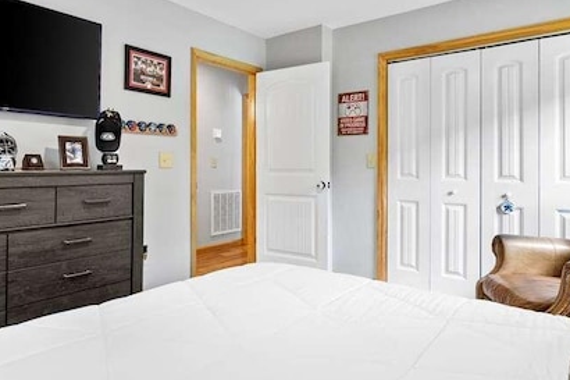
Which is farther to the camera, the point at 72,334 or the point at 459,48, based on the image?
the point at 459,48

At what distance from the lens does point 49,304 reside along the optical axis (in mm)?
2115

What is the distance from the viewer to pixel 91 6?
2679mm

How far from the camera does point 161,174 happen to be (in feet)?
10.5

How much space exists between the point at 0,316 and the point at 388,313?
1.73 meters

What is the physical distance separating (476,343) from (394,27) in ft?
9.83

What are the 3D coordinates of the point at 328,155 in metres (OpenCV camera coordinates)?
(0.37, -0.30, 3.64)

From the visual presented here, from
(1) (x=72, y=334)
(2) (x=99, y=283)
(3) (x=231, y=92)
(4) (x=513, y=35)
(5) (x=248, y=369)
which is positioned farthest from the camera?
(3) (x=231, y=92)

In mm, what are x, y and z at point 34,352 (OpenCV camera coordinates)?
(-569, 366, 968)

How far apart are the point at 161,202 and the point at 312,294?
2.03 m

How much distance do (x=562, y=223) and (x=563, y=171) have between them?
34cm

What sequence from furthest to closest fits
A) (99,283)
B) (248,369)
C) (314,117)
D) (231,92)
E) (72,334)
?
(231,92), (314,117), (99,283), (72,334), (248,369)

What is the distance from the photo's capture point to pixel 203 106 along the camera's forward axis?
523cm

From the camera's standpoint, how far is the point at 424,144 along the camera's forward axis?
3.39 metres

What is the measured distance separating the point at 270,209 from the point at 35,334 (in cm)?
297

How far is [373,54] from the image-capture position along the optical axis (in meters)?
3.61

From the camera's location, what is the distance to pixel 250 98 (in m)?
4.11

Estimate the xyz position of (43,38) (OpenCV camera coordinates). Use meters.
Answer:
(-1.41, -0.89, 2.39)

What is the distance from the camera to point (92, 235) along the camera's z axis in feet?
7.57

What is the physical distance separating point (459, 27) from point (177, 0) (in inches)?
84.9

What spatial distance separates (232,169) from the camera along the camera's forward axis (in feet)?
18.7

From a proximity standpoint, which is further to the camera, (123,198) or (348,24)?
(348,24)

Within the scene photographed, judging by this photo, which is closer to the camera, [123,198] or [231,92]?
[123,198]
